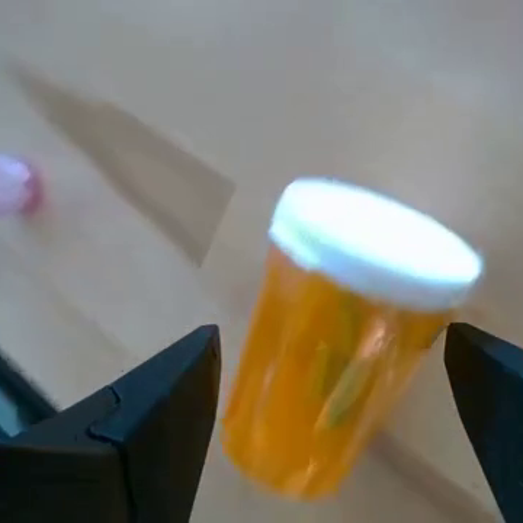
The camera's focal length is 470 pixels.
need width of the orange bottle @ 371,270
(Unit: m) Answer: Maybe 0.040 m.
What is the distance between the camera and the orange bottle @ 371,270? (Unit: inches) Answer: 3.7 in or so.
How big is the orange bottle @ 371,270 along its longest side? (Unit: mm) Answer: It's about 77 mm long.
